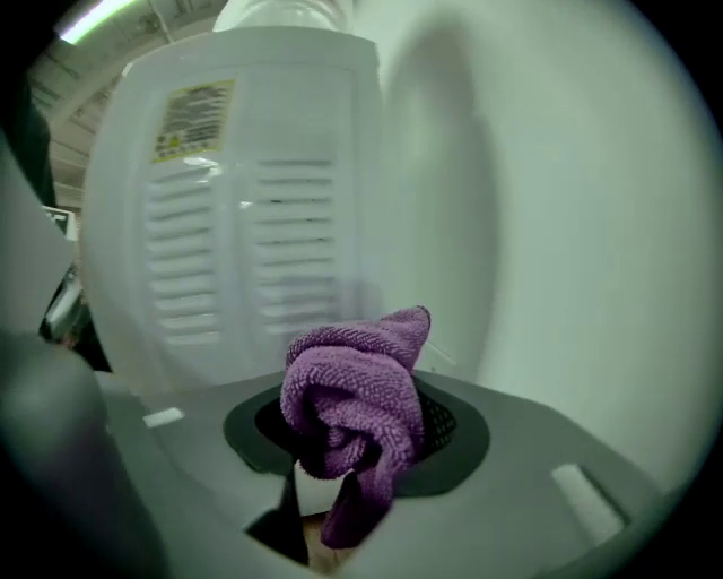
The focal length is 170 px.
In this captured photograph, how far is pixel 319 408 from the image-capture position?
6.0 centimetres

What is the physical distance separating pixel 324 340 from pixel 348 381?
2.3cm

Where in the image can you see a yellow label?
(193,119)

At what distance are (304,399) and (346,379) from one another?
2.0 cm

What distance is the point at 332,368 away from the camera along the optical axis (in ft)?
0.197

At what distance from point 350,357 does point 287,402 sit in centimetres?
3.2

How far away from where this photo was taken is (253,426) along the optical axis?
4.5cm

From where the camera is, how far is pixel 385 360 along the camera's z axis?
6.9cm

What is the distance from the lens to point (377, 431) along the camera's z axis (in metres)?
0.051

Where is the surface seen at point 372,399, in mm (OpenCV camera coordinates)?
(5, 42, 56)

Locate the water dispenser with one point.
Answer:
(136, 283)

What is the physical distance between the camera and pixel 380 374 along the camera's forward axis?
6.1 centimetres

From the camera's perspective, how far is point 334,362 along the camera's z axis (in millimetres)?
62

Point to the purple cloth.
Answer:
(359, 396)

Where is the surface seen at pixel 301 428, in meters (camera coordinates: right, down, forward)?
(-0.025, 0.061, 0.059)

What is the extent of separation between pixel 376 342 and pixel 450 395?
0.146ft

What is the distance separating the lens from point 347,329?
7.7 centimetres
